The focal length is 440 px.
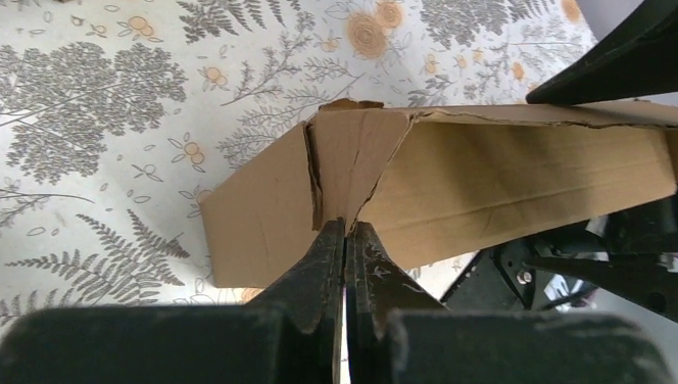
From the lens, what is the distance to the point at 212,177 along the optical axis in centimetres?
32.0

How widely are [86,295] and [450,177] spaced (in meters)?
0.230

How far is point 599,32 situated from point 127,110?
63.4 centimetres

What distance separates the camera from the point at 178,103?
0.315 m

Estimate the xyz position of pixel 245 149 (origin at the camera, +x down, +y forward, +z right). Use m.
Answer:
(-0.032, 0.334, -0.070)

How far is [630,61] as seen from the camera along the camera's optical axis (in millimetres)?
184

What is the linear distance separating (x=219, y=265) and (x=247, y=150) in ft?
0.300

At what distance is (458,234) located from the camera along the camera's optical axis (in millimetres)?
185

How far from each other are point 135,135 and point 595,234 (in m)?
0.417

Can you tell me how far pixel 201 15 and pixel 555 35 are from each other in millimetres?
459

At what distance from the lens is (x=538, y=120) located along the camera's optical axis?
0.550 feet

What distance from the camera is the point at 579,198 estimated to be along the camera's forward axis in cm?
22.6

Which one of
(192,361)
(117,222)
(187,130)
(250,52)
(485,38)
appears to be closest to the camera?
(192,361)

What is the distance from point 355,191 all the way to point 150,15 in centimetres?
26.0

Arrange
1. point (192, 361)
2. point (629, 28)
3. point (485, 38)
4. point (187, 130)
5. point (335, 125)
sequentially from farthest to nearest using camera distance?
point (485, 38) → point (187, 130) → point (629, 28) → point (335, 125) → point (192, 361)

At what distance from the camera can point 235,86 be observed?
337mm

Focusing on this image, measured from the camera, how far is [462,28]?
1.547 ft

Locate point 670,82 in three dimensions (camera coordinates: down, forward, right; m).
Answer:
(-0.051, 0.195, 0.155)

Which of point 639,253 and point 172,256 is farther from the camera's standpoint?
point 639,253

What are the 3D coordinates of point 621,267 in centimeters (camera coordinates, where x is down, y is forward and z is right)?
(3.1, 17.3, 11.5)

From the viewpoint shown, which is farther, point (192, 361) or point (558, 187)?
point (558, 187)

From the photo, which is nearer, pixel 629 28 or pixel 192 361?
pixel 192 361

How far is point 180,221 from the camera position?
0.305 m
